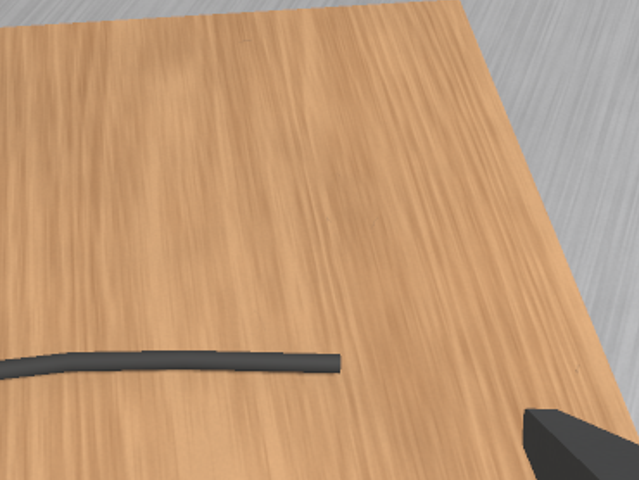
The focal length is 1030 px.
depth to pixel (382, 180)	273 mm
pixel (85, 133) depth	275 mm
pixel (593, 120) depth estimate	295 mm
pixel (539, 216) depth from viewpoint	270 mm
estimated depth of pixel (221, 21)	307 mm
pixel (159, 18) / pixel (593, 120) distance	131 mm
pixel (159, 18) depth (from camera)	306 mm
